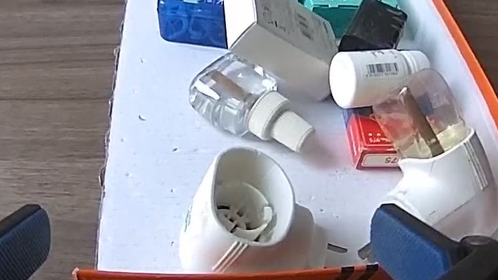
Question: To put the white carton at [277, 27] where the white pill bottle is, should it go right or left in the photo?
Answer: right

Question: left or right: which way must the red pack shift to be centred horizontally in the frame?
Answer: left

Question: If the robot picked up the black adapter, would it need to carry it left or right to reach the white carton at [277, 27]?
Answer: left

